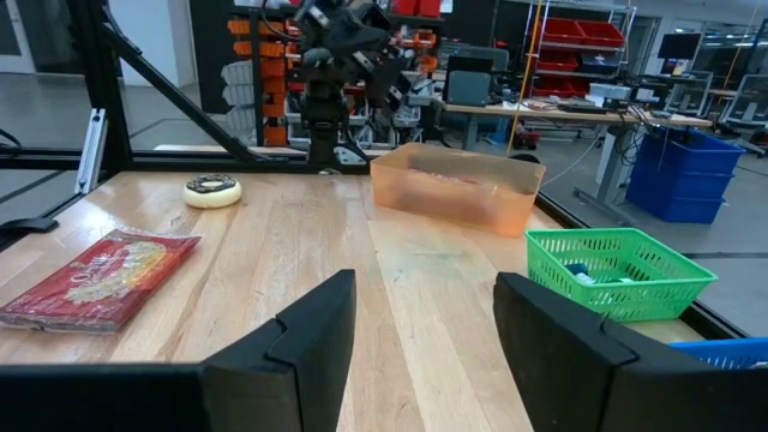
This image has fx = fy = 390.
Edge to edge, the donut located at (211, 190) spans 82 millimetres.
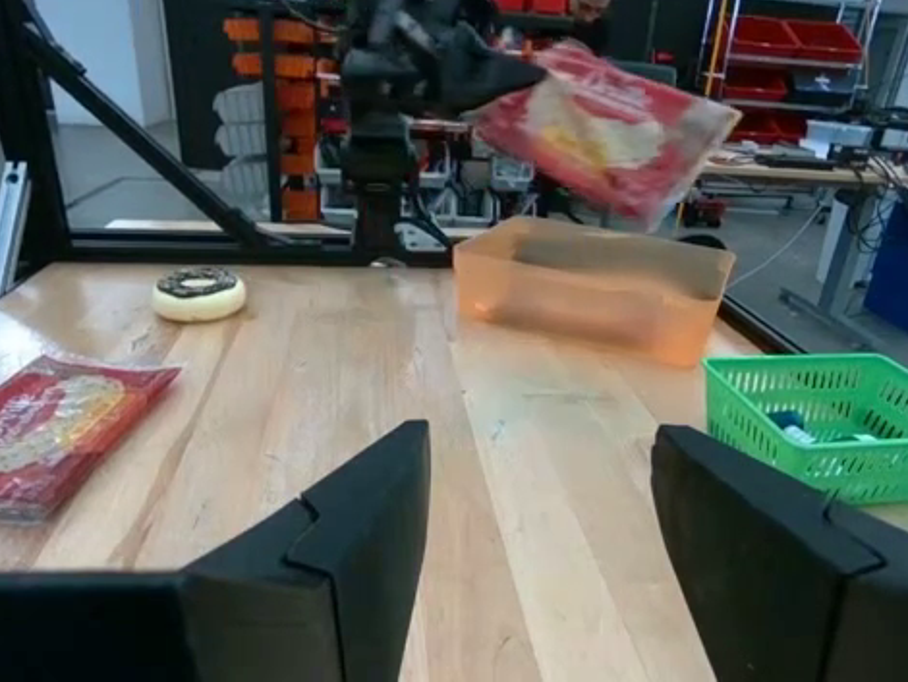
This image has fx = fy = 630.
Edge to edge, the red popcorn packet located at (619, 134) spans 92 millimetres.
